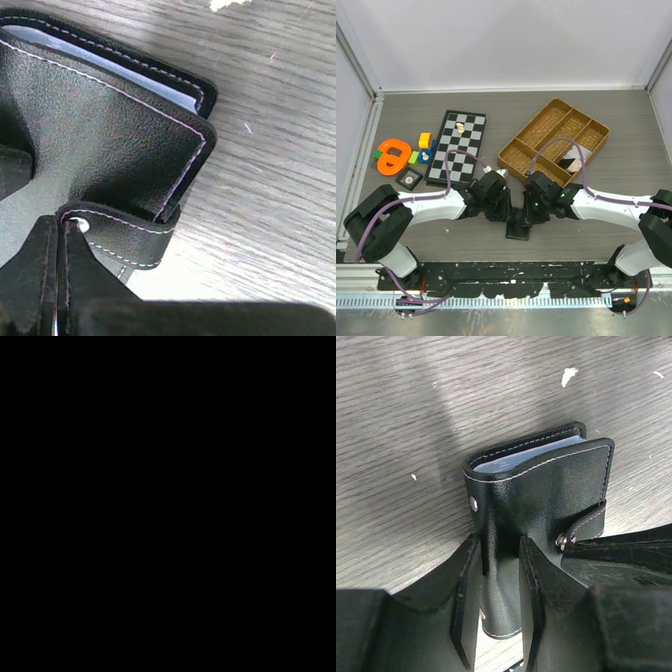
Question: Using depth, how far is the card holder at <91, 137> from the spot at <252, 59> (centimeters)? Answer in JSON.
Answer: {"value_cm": 5.0}

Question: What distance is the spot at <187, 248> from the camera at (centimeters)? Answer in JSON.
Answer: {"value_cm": 16.7}

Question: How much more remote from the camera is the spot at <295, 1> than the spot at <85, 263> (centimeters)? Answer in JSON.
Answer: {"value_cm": 2.2}

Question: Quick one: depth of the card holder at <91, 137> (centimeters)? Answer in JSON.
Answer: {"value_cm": 13.3}

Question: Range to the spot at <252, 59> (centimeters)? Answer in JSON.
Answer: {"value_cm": 13.0}

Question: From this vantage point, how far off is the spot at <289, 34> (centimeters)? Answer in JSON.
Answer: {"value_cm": 12.5}

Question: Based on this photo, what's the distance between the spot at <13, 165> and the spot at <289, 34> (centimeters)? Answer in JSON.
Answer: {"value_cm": 8.7}

